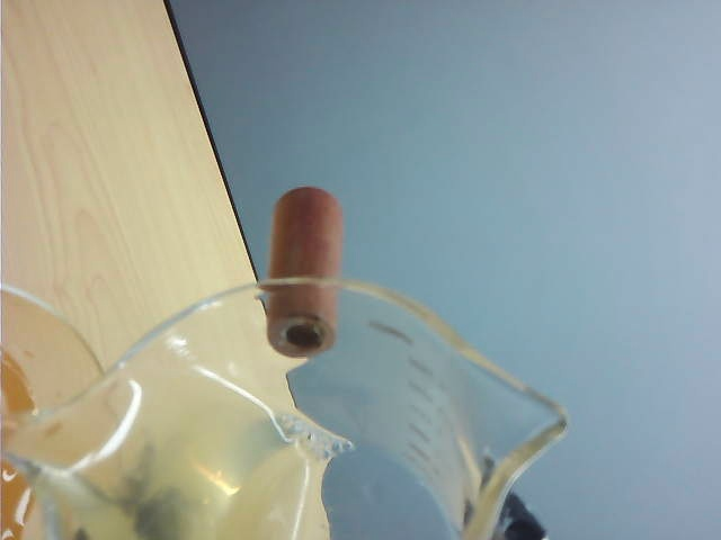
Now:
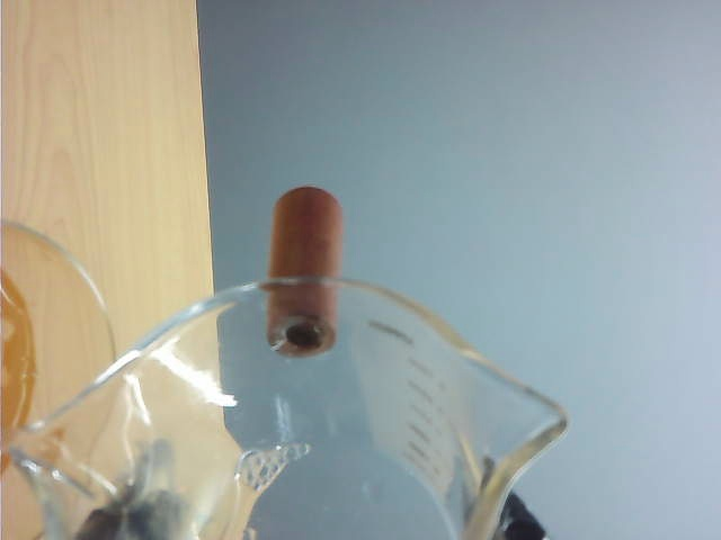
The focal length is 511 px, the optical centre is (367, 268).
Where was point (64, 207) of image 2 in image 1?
[99, 262]
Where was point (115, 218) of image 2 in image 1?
[150, 261]
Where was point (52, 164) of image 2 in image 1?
[77, 226]
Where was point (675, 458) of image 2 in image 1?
out of view
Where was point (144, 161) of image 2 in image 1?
[164, 200]
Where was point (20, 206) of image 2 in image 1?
[57, 271]
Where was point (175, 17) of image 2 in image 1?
[158, 56]
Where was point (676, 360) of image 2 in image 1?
out of view
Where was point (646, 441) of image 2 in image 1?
out of view
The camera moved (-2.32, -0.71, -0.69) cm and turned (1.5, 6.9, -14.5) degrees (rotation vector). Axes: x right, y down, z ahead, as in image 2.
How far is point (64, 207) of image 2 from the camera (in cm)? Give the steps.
In image 1: (99, 262)
Lens distortion: small
Without the rotation = (99, 262) rotated by (-1.5, -6.9, 14.5) degrees = (25, 195)
Disparity in x = 25 - 64 = -39 px
Pixels from centre = 25 - 367 = -342 px
Depth = (focal length × move right - pixels from centre × move ahead) / disparity = (511 × (-2.32) - (-342) × (-0.69)) / (-39) = (-1185.52 - 235.98) / (-39) = -1421.5 / (-39) = 36.4 cm
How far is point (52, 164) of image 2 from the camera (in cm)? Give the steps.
In image 1: (77, 226)
Lens distortion: small
Without the rotation = (77, 226) rotated by (-1.5, -6.9, 14.5) degrees = (12, 152)
Disparity in x = 12 - 52 = -40 px
Pixels from centre = 12 - 367 = -355 px
Depth = (focal length × move right - pixels from centre × move ahead) / disparity = (511 × (-2.32) - (-355) × (-0.69)) / (-40) = (-1185.52 - 244.95) / (-40) = -1430.47 / (-40) = 35.8 cm
